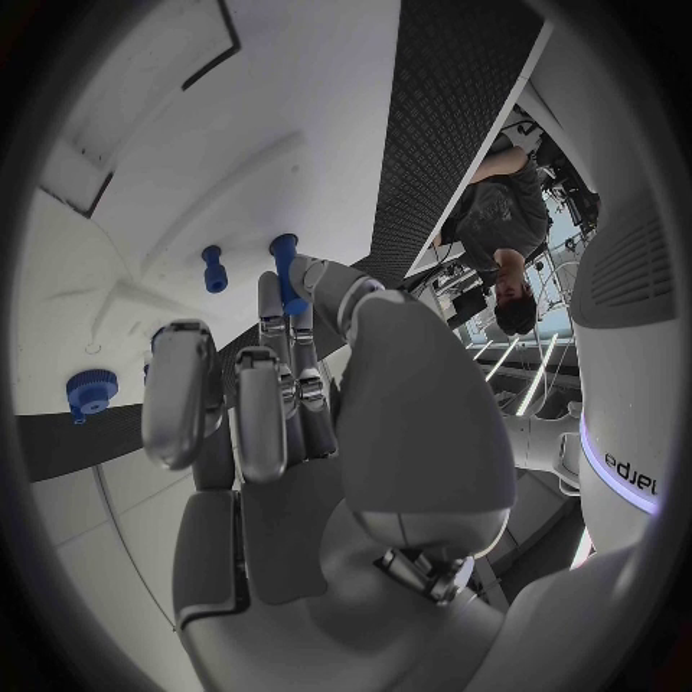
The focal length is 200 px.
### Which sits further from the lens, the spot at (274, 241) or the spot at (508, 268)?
The spot at (508, 268)

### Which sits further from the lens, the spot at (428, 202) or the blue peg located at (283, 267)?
The spot at (428, 202)

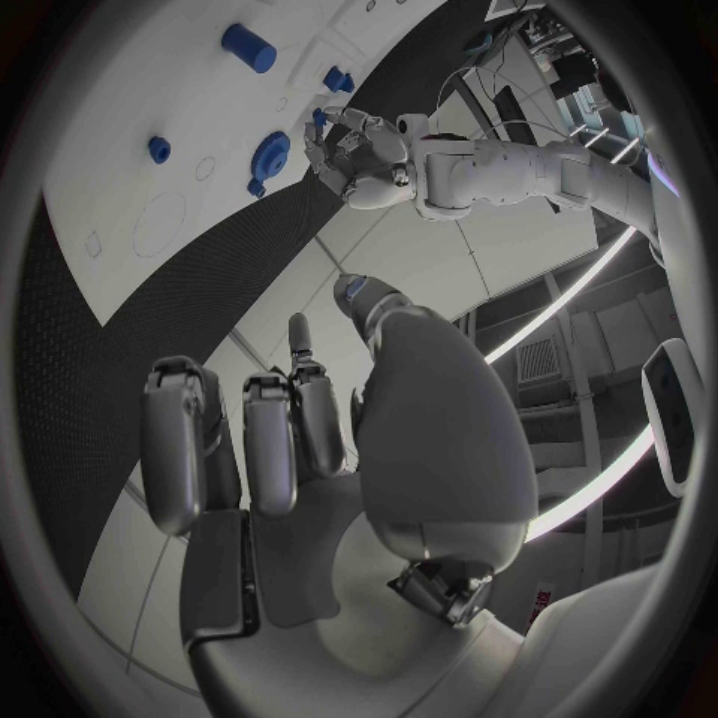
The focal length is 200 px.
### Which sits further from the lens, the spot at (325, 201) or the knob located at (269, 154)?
The spot at (325, 201)

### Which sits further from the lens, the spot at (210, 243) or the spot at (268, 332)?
The spot at (268, 332)

